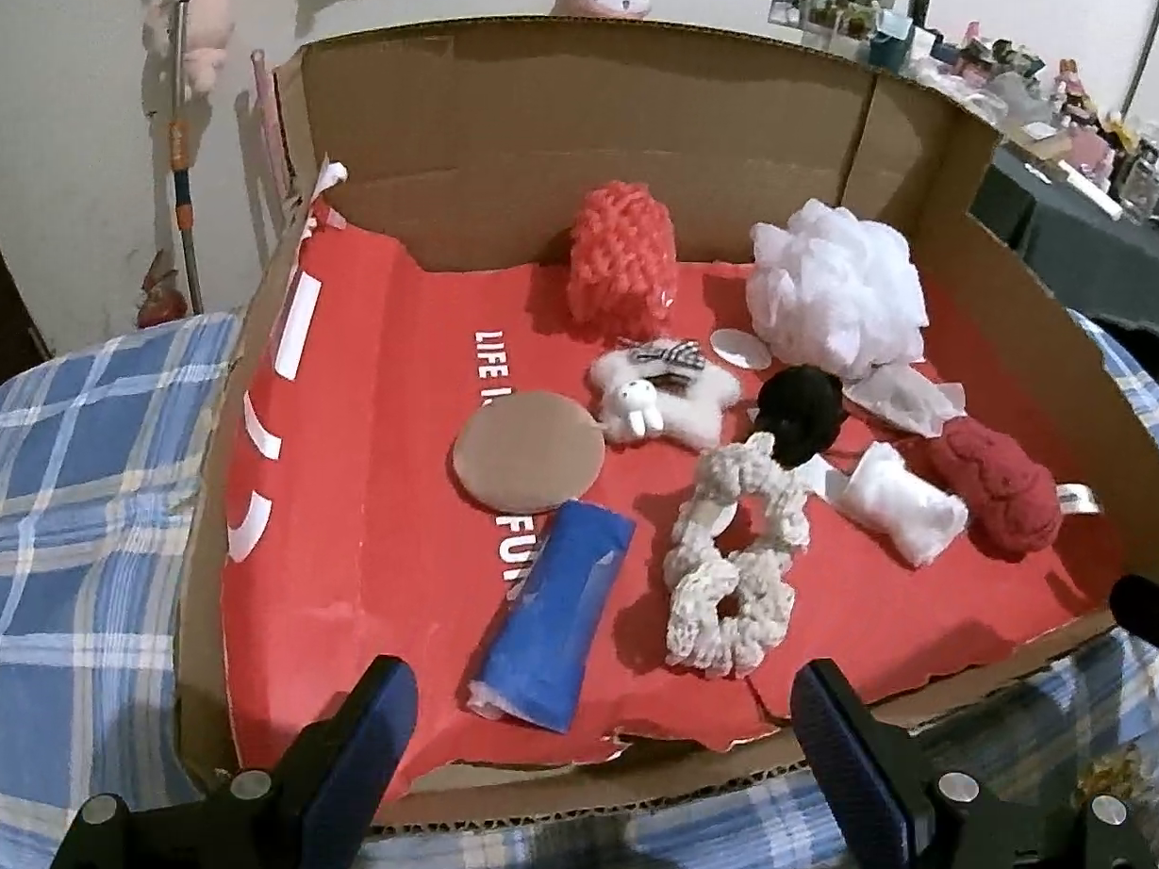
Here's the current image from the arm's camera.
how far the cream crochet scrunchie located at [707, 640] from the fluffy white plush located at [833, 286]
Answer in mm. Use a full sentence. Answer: The direct distance between the cream crochet scrunchie located at [707, 640] and the fluffy white plush located at [833, 286] works out to 163 millimetres.
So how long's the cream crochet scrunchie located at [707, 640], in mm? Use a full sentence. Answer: The estimate for the length of the cream crochet scrunchie located at [707, 640] is 76 millimetres.
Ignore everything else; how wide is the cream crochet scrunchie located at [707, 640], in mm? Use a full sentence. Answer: The physical width of the cream crochet scrunchie located at [707, 640] comes out to 39 millimetres.
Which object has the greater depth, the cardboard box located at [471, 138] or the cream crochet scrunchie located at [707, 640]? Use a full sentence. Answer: Of the two, the cardboard box located at [471, 138] and the cream crochet scrunchie located at [707, 640], the farther is the cardboard box.
